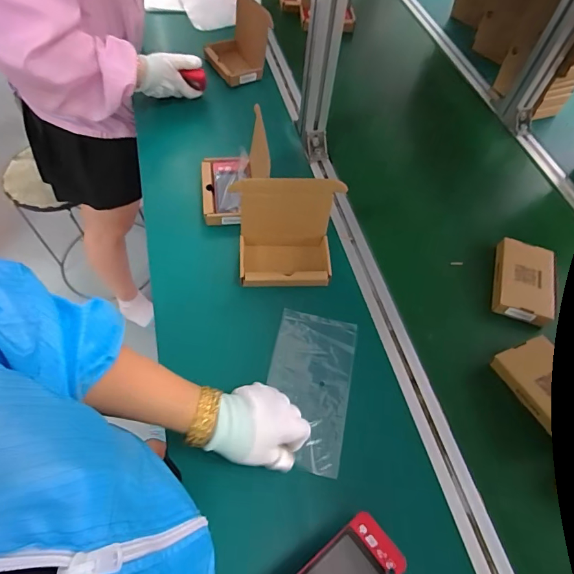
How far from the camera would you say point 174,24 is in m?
1.03

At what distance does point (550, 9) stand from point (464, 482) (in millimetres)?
862

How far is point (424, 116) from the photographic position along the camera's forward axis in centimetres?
101.3

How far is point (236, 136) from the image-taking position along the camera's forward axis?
0.77 m

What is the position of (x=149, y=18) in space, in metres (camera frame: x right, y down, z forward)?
(-0.354, -0.694, 1.024)

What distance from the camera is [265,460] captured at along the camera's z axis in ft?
1.40

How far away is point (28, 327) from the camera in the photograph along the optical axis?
27.8 cm

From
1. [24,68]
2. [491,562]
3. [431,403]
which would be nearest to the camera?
[491,562]

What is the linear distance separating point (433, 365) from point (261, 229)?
1.065 ft

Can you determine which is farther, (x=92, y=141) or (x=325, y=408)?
(x=92, y=141)

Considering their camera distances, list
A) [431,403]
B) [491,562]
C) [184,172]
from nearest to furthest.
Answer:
[491,562]
[431,403]
[184,172]

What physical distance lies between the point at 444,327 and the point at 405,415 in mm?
154

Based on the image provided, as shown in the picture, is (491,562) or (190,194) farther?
(190,194)

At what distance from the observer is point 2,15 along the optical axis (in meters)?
0.55

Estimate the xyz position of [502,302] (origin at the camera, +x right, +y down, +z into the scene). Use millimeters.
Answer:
(326, 24, 599)

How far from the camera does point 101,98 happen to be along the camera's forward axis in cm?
66.2

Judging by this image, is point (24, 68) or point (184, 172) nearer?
point (24, 68)

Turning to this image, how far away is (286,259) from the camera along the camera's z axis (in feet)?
1.99

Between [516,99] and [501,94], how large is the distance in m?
0.07

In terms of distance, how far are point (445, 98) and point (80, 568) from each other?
1129mm

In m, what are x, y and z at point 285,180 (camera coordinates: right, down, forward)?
(-0.002, -0.145, 0.538)

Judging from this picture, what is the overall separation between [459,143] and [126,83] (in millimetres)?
753

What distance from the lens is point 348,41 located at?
107.3cm
